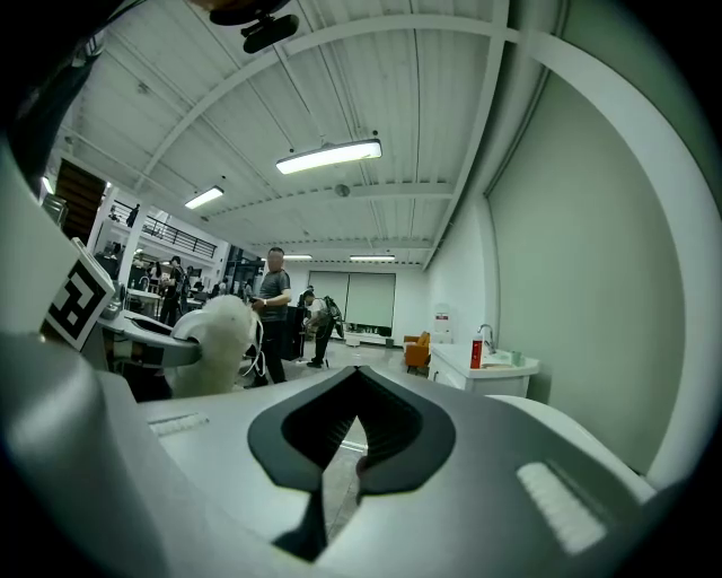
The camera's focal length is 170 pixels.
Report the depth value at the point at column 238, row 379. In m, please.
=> 1.690m
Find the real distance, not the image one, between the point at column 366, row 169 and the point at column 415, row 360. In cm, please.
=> 311.3cm
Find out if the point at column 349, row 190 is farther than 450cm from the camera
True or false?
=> false
